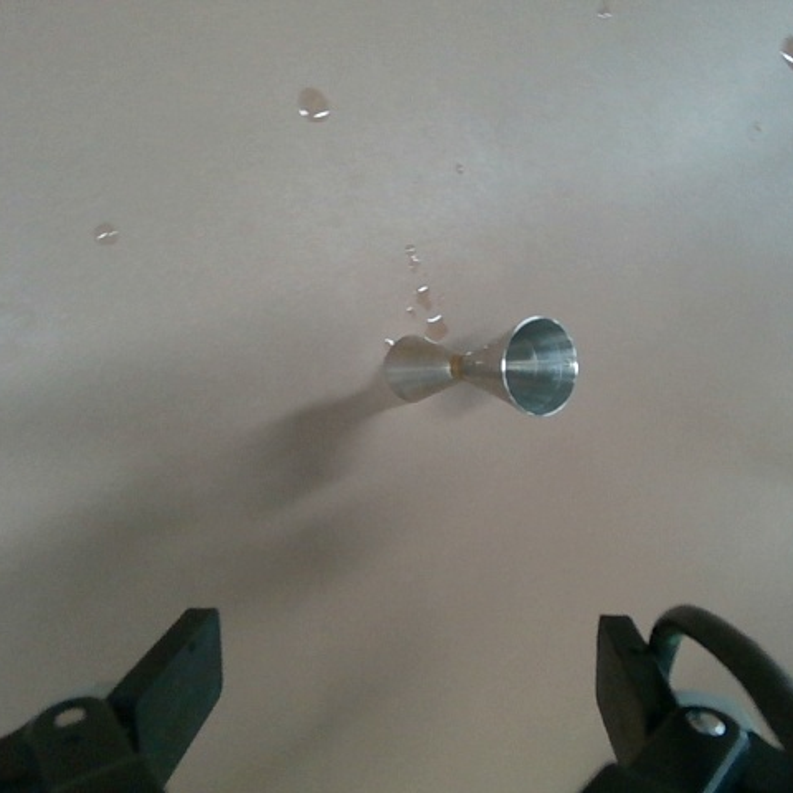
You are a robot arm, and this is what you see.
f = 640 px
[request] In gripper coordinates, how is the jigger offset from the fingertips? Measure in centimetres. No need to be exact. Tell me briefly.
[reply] To get to the jigger: 3 cm to the right, 7 cm up and 16 cm forward.
